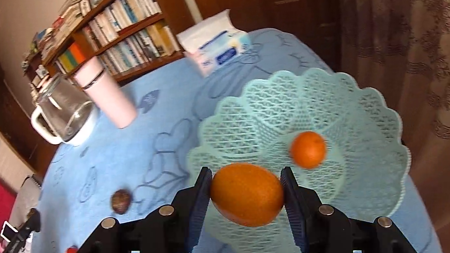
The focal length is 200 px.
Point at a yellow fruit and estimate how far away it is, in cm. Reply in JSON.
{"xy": [245, 191], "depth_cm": 9.8}
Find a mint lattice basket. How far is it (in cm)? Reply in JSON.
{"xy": [361, 175], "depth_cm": 17.2}
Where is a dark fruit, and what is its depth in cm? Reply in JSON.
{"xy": [120, 200], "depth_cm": 23.1}
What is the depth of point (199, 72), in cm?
40.8
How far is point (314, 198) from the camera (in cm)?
8.4
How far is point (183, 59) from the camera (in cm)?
50.4
